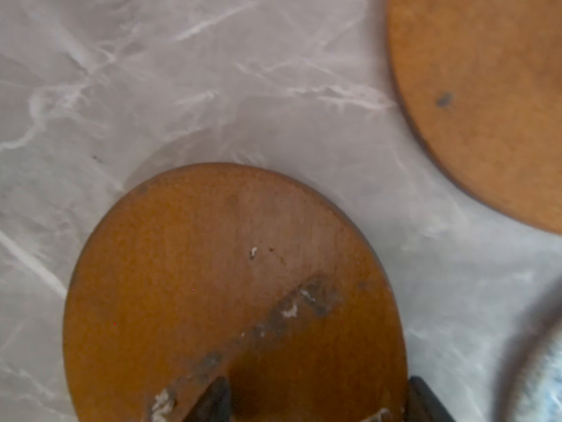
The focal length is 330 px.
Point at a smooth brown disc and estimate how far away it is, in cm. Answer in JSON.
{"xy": [229, 278], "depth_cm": 9.5}
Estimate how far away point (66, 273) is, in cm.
11.8
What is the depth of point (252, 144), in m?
0.105
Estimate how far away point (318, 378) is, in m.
0.092
